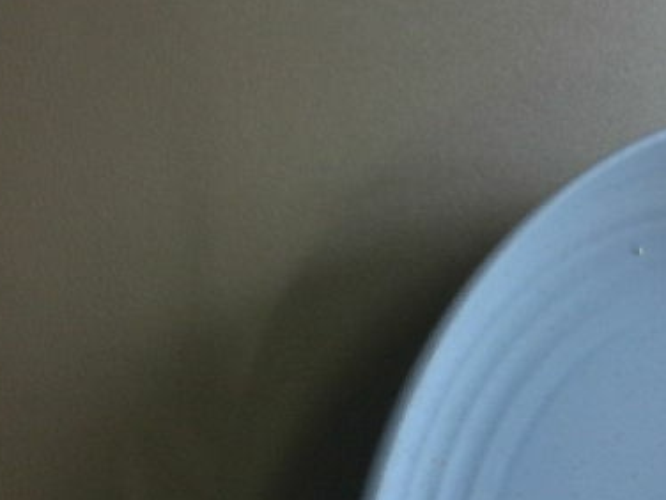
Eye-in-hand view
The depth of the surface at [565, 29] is 8.1 inches.
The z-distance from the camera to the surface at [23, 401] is 6.1 inches.
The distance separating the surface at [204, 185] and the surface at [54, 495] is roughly 2.6 inches.
